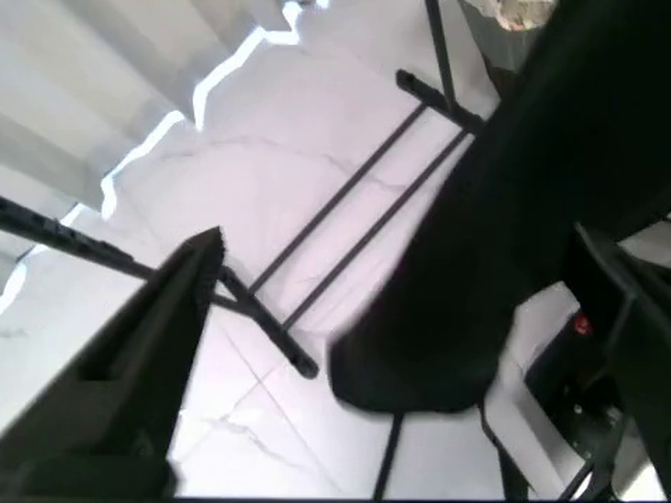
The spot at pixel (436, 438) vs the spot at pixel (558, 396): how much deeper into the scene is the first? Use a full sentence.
Seen from the camera, the spot at pixel (436, 438) lies further off than the spot at pixel (558, 396) by about 10.0 in.

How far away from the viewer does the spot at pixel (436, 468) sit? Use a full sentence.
The camera is separated from the spot at pixel (436, 468) by 36.2 in.

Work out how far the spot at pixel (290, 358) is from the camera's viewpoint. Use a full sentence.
Measured from the camera, the spot at pixel (290, 358) is 42.3 in away.

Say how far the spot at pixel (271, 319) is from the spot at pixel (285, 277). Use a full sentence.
The Euclidean distance from the spot at pixel (271, 319) to the spot at pixel (285, 277) measures 4.6 in.

